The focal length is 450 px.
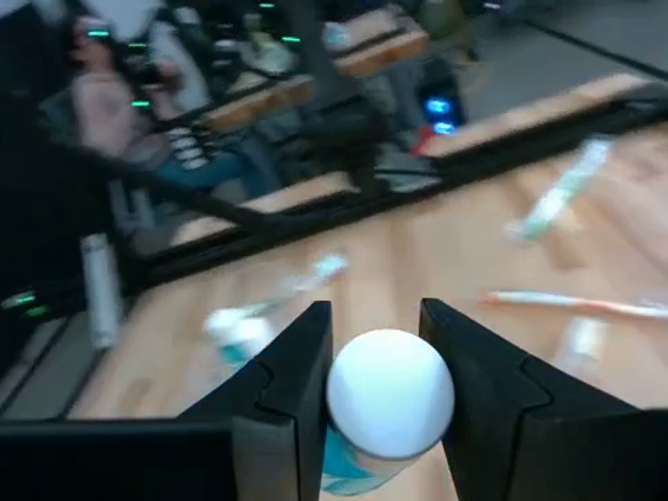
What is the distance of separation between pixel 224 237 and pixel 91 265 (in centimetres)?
18.1

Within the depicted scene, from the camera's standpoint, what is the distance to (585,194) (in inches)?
18.33

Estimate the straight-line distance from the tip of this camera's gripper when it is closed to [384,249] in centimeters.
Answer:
41.8

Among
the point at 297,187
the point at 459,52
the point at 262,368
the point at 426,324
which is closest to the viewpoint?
the point at 262,368

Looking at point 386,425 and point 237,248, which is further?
point 237,248

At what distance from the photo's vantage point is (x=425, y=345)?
0.277 feet

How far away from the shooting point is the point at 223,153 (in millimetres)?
1755

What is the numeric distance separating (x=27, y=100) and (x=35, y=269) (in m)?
0.309

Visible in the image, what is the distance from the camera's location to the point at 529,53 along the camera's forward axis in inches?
134.93

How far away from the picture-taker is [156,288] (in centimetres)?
66.1

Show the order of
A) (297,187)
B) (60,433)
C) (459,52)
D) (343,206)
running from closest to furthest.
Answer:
1. (60,433)
2. (343,206)
3. (297,187)
4. (459,52)

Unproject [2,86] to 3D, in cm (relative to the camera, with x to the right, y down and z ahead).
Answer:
(-37.7, -18.6, 51.5)

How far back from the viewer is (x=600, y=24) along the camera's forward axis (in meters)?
3.381

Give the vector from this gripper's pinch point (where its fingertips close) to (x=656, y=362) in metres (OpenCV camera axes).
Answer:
(0.201, 0.056, 0.186)

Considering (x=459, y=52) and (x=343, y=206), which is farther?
(x=459, y=52)

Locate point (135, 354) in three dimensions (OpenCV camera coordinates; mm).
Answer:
(-235, 123, 541)

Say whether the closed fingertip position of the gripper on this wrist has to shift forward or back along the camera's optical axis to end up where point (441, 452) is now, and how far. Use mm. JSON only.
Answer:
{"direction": "forward", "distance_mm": 193}

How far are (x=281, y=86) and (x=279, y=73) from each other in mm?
150

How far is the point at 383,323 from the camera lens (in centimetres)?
42.4

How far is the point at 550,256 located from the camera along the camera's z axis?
1.348 ft

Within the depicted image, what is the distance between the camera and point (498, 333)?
1.193ft

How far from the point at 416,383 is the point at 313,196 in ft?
2.127

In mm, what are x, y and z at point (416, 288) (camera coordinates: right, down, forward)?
(82, 38, 448)

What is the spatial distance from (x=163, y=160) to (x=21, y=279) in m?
1.164

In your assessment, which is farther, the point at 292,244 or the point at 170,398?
the point at 292,244

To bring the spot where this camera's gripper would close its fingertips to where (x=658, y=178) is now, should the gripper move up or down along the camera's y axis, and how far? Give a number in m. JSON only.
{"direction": "up", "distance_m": 0.089}

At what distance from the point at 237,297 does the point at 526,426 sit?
51.8 cm
